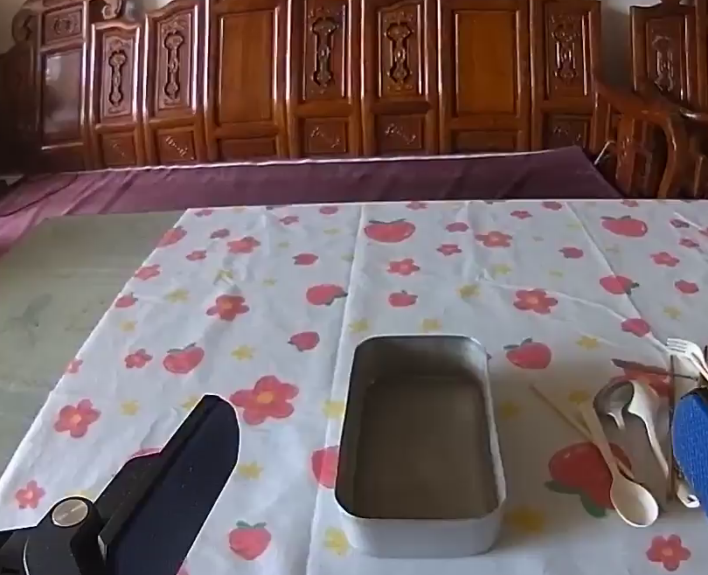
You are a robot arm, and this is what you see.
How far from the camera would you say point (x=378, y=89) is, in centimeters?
roughly 146.5 cm
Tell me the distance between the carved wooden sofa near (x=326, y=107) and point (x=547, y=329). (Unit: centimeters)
roughly 111.7 cm
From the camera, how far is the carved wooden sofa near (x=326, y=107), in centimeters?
roughly 149.9 cm
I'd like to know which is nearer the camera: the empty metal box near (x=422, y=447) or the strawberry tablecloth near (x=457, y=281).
the empty metal box
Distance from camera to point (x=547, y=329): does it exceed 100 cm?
no
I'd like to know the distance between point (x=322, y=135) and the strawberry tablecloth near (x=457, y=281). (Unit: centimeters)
roughly 97.5 cm
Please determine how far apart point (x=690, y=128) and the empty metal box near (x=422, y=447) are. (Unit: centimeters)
roughly 102.4 cm
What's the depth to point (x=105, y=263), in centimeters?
roughly 81.7 cm
